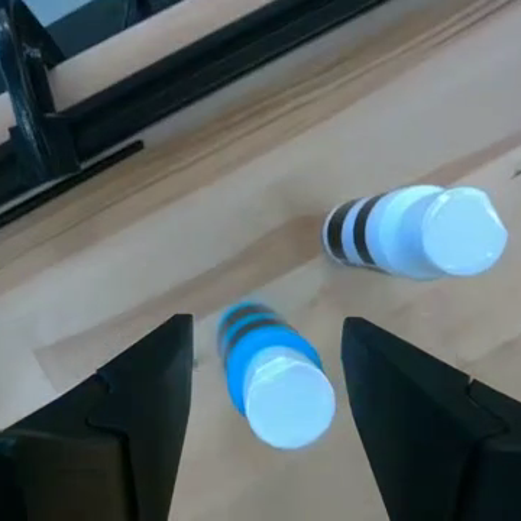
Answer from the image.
alignment move for the small bottle at 421,232?
Answer:
Right by 4.7 centimetres, then up by 1.7 centimetres.
Forward distance along the gripper's pointing direction, fingertips to the small bottle at 421,232?
Answer:
About 3.6 centimetres.
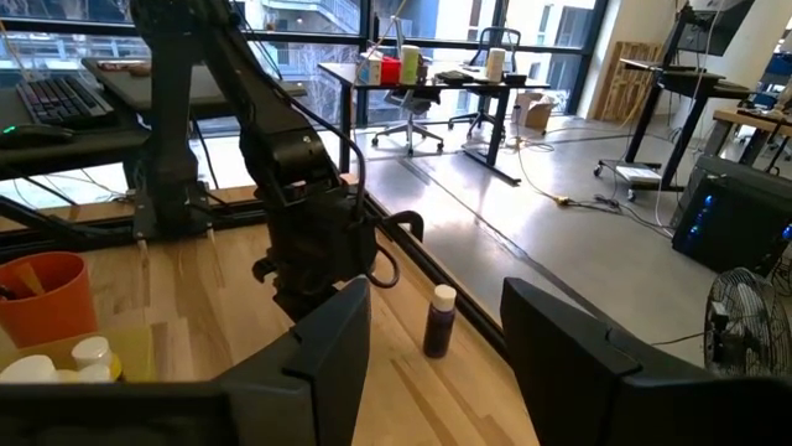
Forward distance along the gripper's pointing direction, fingertips to the purple bottle at 441,309?
Answer:
About 32.3 centimetres.
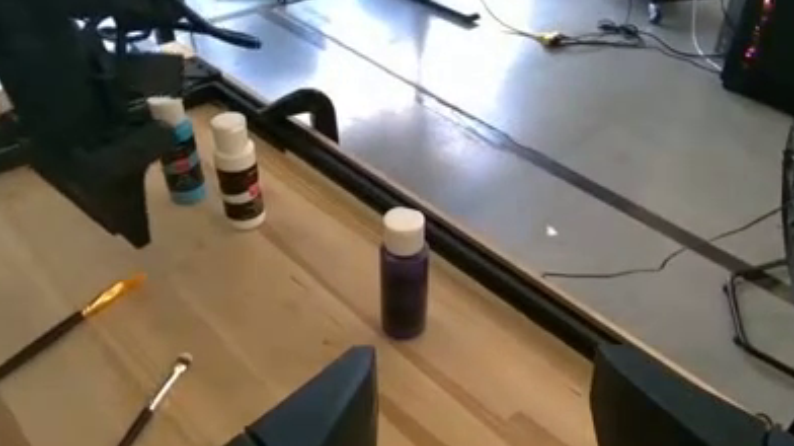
Forward distance along the gripper's pointing direction, fingertips to the purple bottle at 404,252?
Answer:
About 30.9 centimetres.
